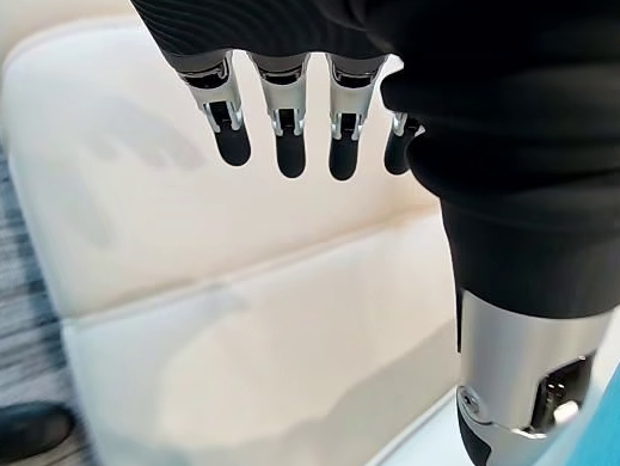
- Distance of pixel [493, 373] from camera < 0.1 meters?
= Yes
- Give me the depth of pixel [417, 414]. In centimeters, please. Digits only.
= 30.3
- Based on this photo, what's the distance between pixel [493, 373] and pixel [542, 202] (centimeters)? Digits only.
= 3.5
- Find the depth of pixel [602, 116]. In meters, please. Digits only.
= 0.044
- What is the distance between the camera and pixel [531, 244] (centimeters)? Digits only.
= 5.3
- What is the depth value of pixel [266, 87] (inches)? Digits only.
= 6.0
